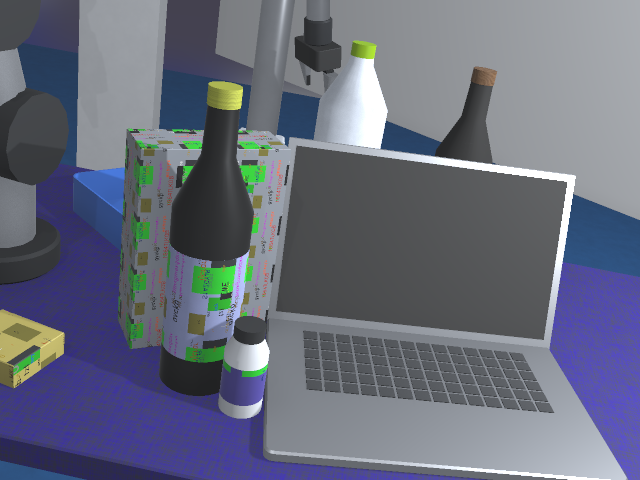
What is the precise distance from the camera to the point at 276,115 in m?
1.078

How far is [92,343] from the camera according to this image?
2.538 ft

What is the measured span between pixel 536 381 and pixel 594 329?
0.209 meters

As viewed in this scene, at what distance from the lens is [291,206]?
84.4 cm

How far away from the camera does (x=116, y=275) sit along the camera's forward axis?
0.913 metres

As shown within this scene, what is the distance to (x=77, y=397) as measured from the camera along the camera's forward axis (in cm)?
69.1

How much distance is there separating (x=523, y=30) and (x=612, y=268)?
1.624 meters

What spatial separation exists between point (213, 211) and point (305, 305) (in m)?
0.247

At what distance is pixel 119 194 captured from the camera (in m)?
1.122

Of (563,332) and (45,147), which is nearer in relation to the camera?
(45,147)

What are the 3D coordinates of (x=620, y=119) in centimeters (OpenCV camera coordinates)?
(158.9, -63.7, 385.9)

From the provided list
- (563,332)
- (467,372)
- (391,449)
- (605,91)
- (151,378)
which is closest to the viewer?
(391,449)

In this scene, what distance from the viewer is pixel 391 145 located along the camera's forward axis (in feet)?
14.610

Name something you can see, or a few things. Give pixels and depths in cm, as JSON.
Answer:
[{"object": "bottle", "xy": [244, 369], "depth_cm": 67.6}, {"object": "box", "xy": [25, 347], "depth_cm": 70.6}]

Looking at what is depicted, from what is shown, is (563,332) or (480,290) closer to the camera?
(480,290)

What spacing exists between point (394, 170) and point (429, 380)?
244 mm

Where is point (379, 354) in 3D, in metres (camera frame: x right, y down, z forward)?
(0.067, 0.128, 0.817)

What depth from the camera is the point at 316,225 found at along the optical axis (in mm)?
849
